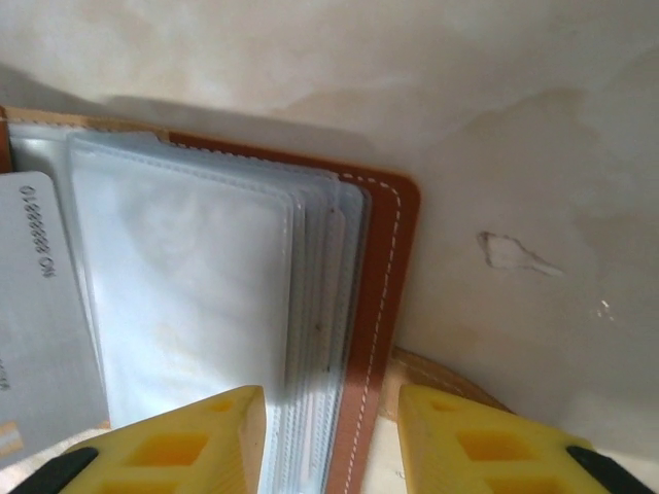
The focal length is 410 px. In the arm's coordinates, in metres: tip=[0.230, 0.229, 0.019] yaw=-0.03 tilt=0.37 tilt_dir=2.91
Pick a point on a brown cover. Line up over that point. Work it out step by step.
Brown cover: at (394, 192)
Spot straight below the gripper: (339, 391)
Gap right in the image ≈ 0.011 m
Gap up in the image ≈ 0.048 m
Image right, in the arm's axes = (cos(yaw), sin(yaw)) = (cos(-0.03), sin(-0.03)) = (1.000, -0.030)
Image up, in the arm's axes = (-sin(yaw), cos(yaw)) = (0.030, 1.000)
Move = gap right * image right + gap up * image up = 0.011 * (1.000, -0.030) + 0.048 * (0.030, 1.000) = (0.012, 0.048) m
Goal = tip + move = (0.230, 0.229) + (0.012, 0.048) = (0.242, 0.277) m
Distance to move = sqrt(0.012^2 + 0.048^2) = 0.049 m
Lined up already (within 0.02 m)? 0.049 >= 0.02, so no
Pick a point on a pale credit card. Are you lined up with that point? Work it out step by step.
Pale credit card: at (51, 391)
Spot straight below the gripper: (339, 391)
Gap right in the image ≈ -0.085 m
Gap up in the image ≈ -0.015 m
Image right, in the arm's axes = (cos(yaw), sin(yaw)) = (cos(-0.03), sin(-0.03)) = (1.000, -0.030)
Image up, in the arm's axes = (-sin(yaw), cos(yaw)) = (0.030, 1.000)
Move = gap right * image right + gap up * image up = -0.085 * (1.000, -0.030) + (-0.015) * (0.030, 1.000) = (-0.085, -0.012) m
Goal = tip + move = (0.230, 0.229) + (-0.085, -0.012) = (0.145, 0.217) m
Distance to move = sqrt((-0.085)^2 + (-0.012)^2) = 0.086 m
Lined up (within 0.02 m)? 0.086 >= 0.02, so no
